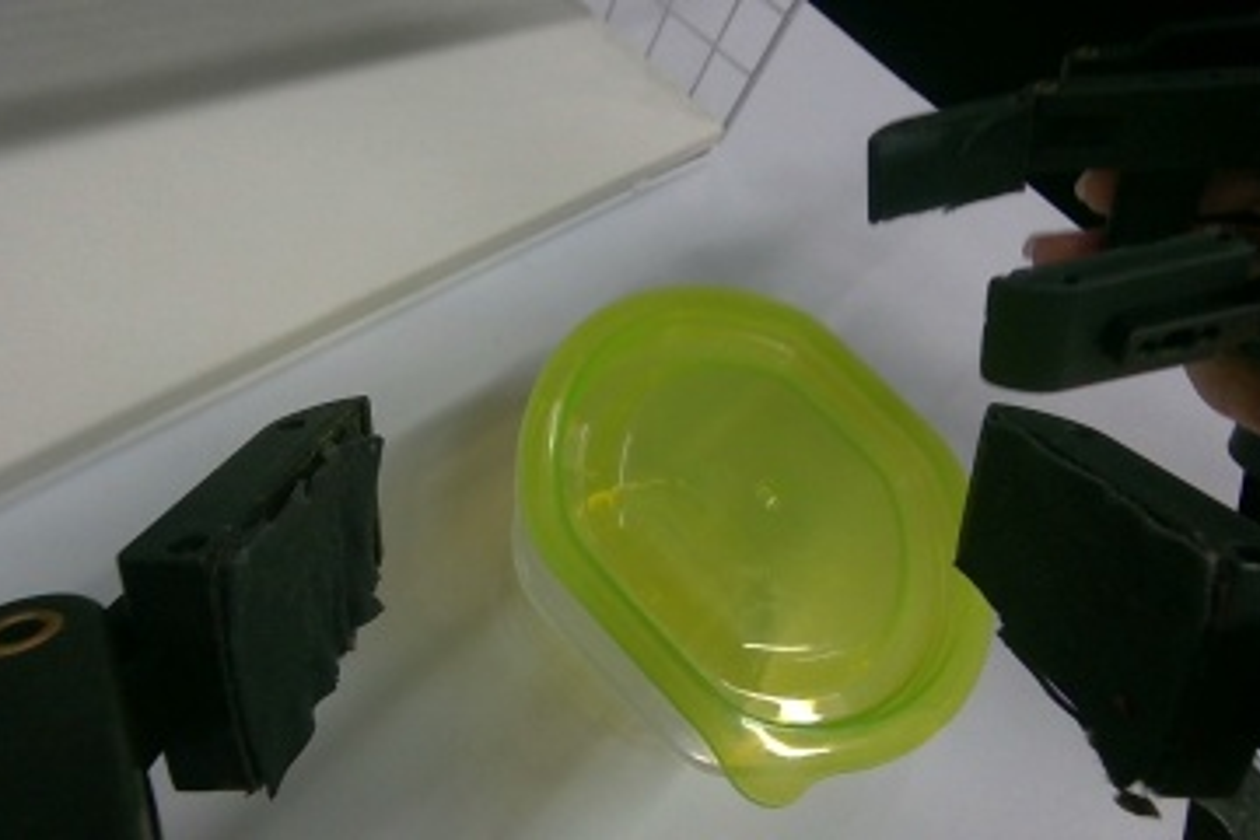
- breadth of the lime-green lid: 101 mm
- camera depth of the lime-green lid: 159 mm
